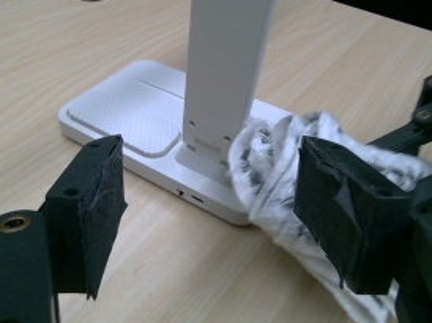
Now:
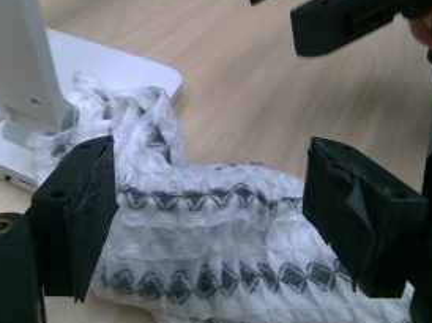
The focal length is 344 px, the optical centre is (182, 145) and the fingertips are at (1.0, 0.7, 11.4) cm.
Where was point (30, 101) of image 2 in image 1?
[223, 138]
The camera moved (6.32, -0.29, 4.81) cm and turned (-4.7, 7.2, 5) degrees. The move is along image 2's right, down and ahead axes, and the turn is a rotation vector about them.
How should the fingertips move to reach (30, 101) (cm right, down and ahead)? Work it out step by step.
Match in image 1: (223, 138)
Lens distortion: small
Without the rotation = (223, 138) rotated by (4.7, -7.2, -5) degrees = (178, 108)
Parallax in x = 178 - 30 = 148 px
Pixels from centre = 178 - 182 = -4 px
Depth = (focal length × move right - pixels from centre × move ahead) / parallax = (344 × 6.32 - (-4) × 4.81) / 148 = (2174.08 - (-19.24)) / 148 = 2193.32 / 148 = 14.8 cm
Right of the camera = (x - centre x) × depth / focal length = (30 - 182) × 14.8 / 344 = -6.5 cm
Down from the camera = (y - centre y) × depth / focal length = (101 - 145) × 14.8 / 344 = -1.9 cm
From the fingertips = (right, down, depth) - fingertips = (-6.5, -1.9, 14.8) - (1.0, 0.7, 11.4) = (-7.5, -2.6, 3.4) cm
Between the fingers? no
